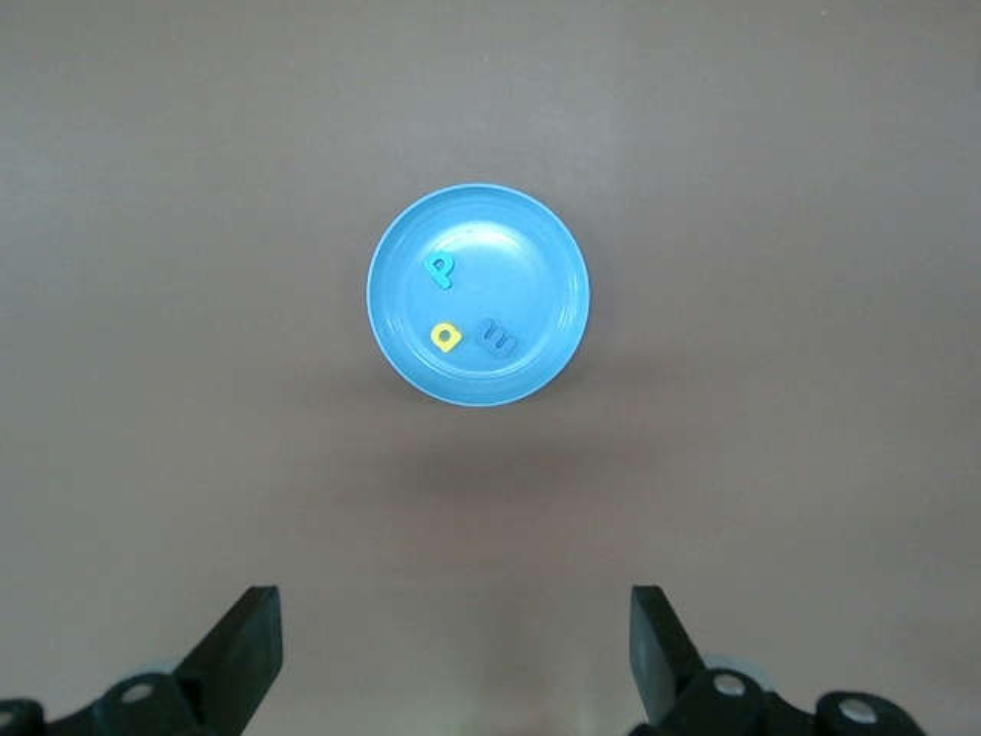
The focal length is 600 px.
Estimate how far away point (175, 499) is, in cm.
60.0
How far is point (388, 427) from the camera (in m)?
0.580
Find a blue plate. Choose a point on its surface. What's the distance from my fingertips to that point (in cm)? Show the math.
Where the fingertips would meet: pixel (458, 599), depth: about 16.4 cm
Blue plate: pixel (521, 255), depth: about 53.7 cm
Forward = object depth - fingertip depth = 53.7 - 16.4 = 37.3 cm
Right of the fingertips: about 3.4 cm
Down from the fingertips: about -17.0 cm
Total distance = sqrt(forward^2 + right^2 + down^2) = sqrt(37.3^2 + 3.4^2 + (-17.0)^2) = 41.1 cm
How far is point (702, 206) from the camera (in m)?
0.531
